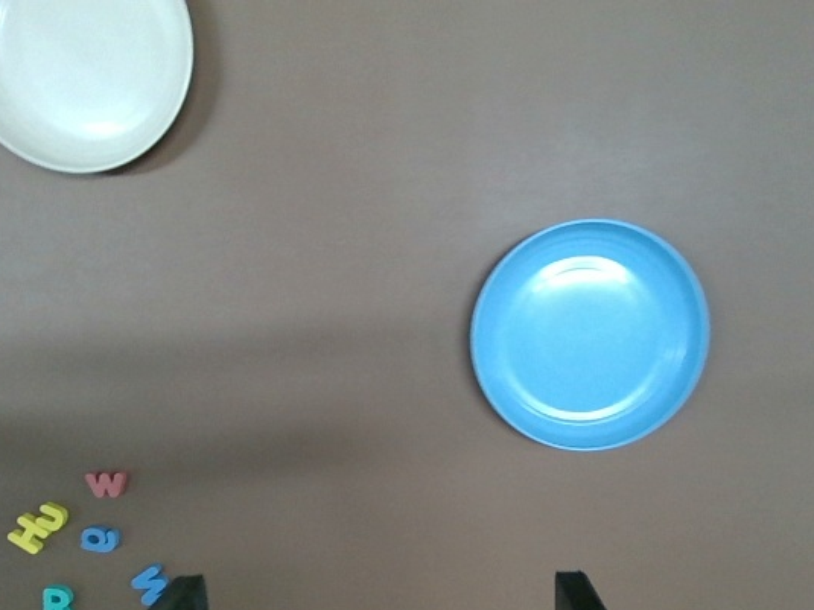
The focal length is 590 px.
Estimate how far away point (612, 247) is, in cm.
49.7
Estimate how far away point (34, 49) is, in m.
0.477
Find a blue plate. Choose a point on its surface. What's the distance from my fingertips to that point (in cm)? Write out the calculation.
Where the fingertips would meet: at (383, 581), depth: about 16.4 cm
Blue plate: at (589, 338), depth: about 51.3 cm
Ahead = object depth - fingertip depth = 51.3 - 16.4 = 34.9 cm
Right of the fingertips: about 15.7 cm
Down from the fingertips: about -8.5 cm
Straight-line distance = sqrt(ahead^2 + right^2 + down^2) = sqrt(34.9^2 + 15.7^2 + (-8.5)^2) = 39.2 cm
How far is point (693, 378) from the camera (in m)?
0.497
